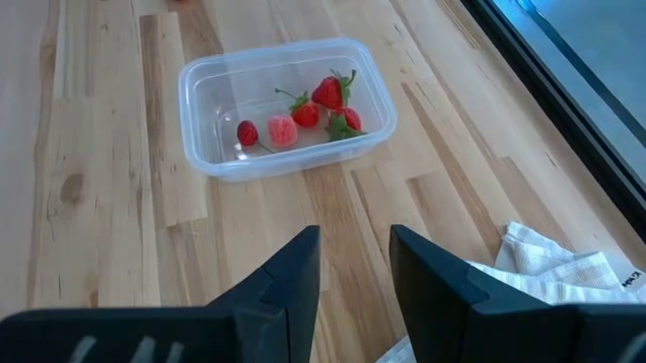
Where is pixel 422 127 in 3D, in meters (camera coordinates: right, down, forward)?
(0.103, -0.056, 0.340)

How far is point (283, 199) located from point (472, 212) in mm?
172

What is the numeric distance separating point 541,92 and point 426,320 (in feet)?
1.287

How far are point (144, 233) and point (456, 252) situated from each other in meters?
0.262

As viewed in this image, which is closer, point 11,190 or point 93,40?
point 11,190

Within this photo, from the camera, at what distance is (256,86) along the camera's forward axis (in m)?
0.332

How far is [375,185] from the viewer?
30.5 cm

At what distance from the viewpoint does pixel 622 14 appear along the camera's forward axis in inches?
52.90

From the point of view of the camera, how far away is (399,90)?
362 millimetres

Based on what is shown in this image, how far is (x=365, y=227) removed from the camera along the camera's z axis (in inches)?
11.22

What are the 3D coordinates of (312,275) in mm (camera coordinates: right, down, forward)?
(-3, 24, 83)

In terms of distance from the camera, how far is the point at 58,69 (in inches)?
13.53

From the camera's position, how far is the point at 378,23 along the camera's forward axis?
0.413 metres

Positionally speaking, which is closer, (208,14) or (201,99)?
(201,99)

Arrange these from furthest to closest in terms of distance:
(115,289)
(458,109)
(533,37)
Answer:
(533,37) → (458,109) → (115,289)

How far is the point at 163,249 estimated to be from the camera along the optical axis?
26.4 cm

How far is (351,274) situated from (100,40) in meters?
0.372

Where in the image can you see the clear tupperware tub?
(287,105)

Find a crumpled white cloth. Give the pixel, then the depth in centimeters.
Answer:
(566, 273), 25.4 centimeters
